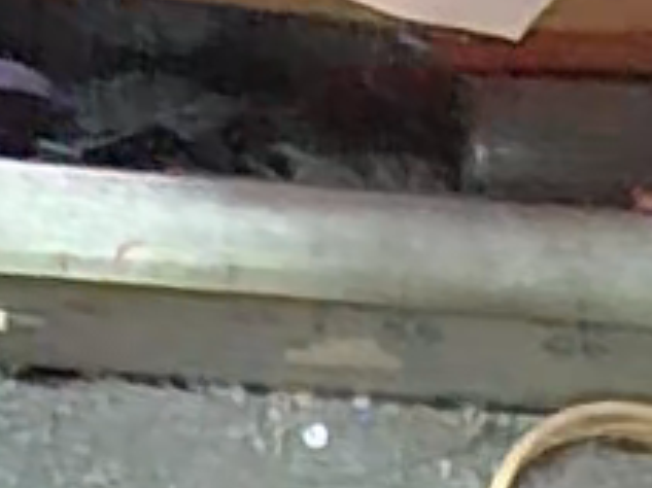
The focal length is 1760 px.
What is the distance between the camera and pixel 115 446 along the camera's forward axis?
0.56 m

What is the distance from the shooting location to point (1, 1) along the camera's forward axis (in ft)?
1.77

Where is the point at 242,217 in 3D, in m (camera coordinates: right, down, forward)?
(-0.025, -0.008, 0.517)

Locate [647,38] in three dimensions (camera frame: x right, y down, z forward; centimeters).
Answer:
(9.8, -6.3, 54.3)

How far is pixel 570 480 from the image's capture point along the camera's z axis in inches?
22.63

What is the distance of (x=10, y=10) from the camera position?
0.54 metres

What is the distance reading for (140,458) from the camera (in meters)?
0.56

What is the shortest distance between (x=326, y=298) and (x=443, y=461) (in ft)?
0.29

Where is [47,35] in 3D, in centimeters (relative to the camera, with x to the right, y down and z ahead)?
(-8.7, -6.5, 55.2)

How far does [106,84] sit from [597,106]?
158 millimetres

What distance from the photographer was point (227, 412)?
1.873 ft

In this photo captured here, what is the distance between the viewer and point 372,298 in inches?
20.24

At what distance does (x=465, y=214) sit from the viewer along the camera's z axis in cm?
51.8

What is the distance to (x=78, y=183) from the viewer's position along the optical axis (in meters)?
0.51

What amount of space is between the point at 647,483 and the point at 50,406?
0.20m
